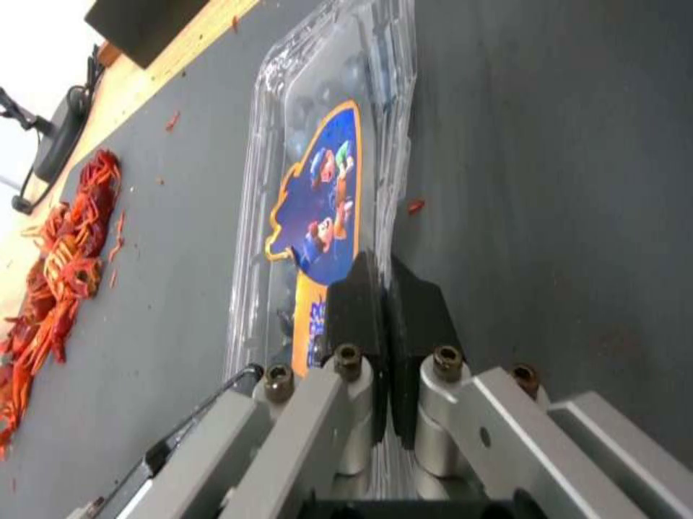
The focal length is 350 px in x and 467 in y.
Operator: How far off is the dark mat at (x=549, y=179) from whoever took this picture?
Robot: Approx. 13.7 cm.
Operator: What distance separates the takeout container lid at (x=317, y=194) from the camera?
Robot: Approx. 17.9 cm.
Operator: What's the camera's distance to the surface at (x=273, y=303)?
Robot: Approx. 19.4 cm.
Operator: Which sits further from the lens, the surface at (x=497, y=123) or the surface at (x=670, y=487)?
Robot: The surface at (x=497, y=123).
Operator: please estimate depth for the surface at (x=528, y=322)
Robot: Approx. 12.7 cm.
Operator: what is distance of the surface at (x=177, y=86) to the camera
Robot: Approx. 40.6 cm.
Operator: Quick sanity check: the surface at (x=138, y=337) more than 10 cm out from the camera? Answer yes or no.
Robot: Yes.
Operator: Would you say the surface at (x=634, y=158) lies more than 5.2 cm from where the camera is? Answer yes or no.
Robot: Yes.
